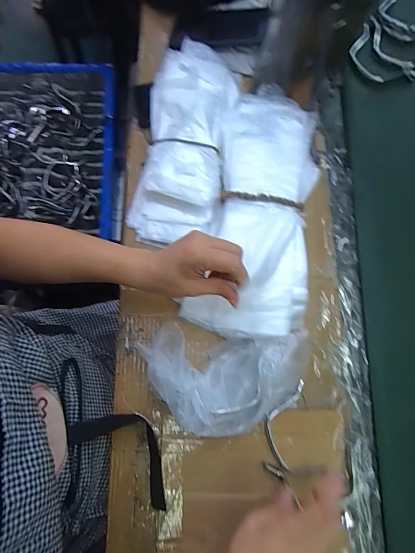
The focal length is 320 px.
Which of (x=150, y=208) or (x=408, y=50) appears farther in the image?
(x=408, y=50)

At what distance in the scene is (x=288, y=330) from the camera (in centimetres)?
41.0

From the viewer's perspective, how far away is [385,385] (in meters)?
0.61

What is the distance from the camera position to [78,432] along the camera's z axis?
0.36 meters

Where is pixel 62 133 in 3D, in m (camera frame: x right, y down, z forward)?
(-0.348, -0.328, 0.783)

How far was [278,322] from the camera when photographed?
0.42 metres

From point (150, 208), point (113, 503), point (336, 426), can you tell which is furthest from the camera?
point (150, 208)

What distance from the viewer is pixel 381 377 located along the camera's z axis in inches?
24.35

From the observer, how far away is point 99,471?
39.2 centimetres

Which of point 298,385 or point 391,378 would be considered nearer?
point 298,385

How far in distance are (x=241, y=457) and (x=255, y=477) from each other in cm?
2.8

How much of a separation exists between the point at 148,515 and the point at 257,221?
1.339ft

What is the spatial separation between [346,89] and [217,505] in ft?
2.24

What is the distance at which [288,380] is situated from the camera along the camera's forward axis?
15.46 inches

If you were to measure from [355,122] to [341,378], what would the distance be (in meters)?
0.42

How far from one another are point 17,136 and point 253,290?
0.67 metres

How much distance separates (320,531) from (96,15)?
4.020 ft

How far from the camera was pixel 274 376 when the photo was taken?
382mm

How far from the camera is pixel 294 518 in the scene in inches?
11.63

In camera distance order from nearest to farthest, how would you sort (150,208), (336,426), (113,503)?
(113,503), (336,426), (150,208)

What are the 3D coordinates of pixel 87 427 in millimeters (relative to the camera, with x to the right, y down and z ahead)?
(-152, 194, 370)

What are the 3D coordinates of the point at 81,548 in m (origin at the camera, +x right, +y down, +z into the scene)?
(-0.171, 0.372, 0.376)

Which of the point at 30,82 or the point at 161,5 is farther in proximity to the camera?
the point at 30,82
